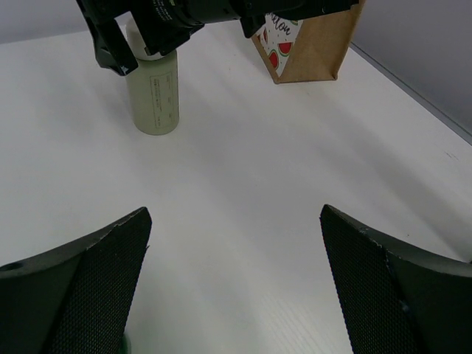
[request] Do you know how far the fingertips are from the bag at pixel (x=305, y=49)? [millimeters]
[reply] 448 millimeters
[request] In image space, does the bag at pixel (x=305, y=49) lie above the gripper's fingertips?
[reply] yes
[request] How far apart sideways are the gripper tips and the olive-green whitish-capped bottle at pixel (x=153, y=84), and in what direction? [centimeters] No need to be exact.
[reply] 10 centimeters to the left
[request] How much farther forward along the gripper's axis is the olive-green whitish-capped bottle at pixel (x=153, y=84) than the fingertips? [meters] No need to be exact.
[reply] 0.23 meters
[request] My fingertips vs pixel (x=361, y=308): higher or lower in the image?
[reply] higher
